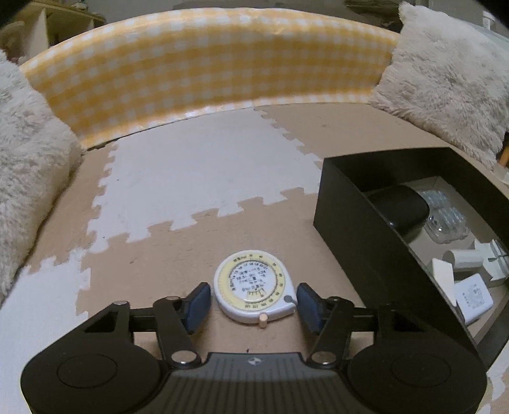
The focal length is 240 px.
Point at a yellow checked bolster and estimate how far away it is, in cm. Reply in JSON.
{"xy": [114, 81], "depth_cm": 29.8}
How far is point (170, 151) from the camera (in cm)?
32.3
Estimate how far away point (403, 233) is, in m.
0.169
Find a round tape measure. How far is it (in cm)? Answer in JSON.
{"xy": [253, 288], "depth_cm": 15.1}
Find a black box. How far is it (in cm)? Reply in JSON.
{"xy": [384, 270], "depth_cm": 12.7}
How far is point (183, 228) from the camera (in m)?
0.214
